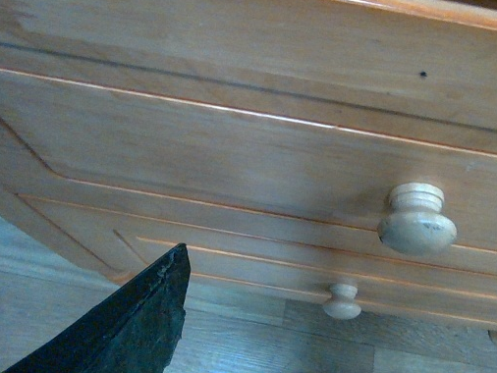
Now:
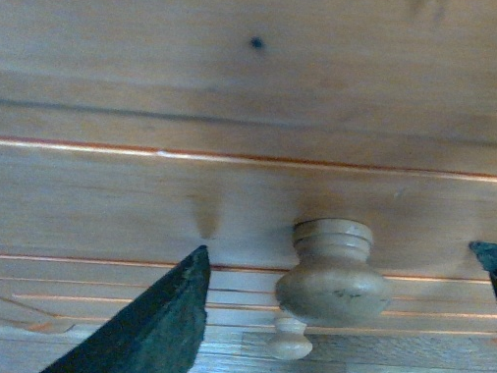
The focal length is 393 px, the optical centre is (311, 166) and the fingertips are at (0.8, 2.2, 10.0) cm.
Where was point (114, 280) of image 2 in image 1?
[230, 227]
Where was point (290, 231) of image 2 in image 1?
[389, 190]
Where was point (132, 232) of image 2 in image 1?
[279, 186]
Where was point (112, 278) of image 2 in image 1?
[230, 225]
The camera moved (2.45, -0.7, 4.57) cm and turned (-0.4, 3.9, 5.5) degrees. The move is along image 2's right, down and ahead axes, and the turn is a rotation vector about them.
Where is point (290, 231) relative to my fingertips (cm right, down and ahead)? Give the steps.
Same point in image 1: (389, 190)
Lens distortion: small
Without the rotation = (389, 190) rotated by (0.4, -3.9, -5.5) degrees = (363, 181)
Disparity in x = 363 - 290 = 73 px
Pixels from centre = 363 - 311 = 52 px
Depth = (focal length * move right - pixels from centre * move ahead) / disparity = (393 * 2.45 - 52 * 4.57) / 73 = (962.85 - 237.64) / 73 = 725.21 / 73 = 9.9 cm
Right of the camera = (x - centre x) * depth / focal length = (290 - 311) * 9.9 / 393 = -0.5 cm
Down from the camera = (y - centre y) * depth / focal length = (231 - 166) * 9.9 / 393 = 1.6 cm
Offset = (right, down, depth) - fingertips = (-0.5, 1.6, 9.9) - (0.8, 2.2, 10.0) = (-1.3, -0.6, -0.1) cm
Would closing now pinch that exact spot? yes
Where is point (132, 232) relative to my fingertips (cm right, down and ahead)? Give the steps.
Same point in image 1: (279, 186)
Lens distortion: small
Without the rotation = (279, 186) rotated by (0.4, -3.9, -5.5) degrees = (254, 188)
Disparity in x = 254 - 132 = 122 px
Pixels from centre = 254 - 311 = -57 px
Depth = (focal length * move right - pixels from centre * move ahead) / disparity = (393 * 2.45 - (-57) * 4.57) / 122 = (962.85 - (-260.49)) / 122 = 1223.34 / 122 = 10.0 cm
Right of the camera = (x - centre x) * depth / focal length = (132 - 311) * 10.0 / 393 = -4.6 cm
Down from the camera = (y - centre y) * depth / focal length = (232 - 166) * 10.0 / 393 = 1.7 cm
Offset = (right, down, depth) - fingertips = (-4.6, 1.7, 10.0) - (0.8, 2.2, 10.0) = (-5.4, -0.5, 0.0) cm
Would closing now pinch that exact spot? no
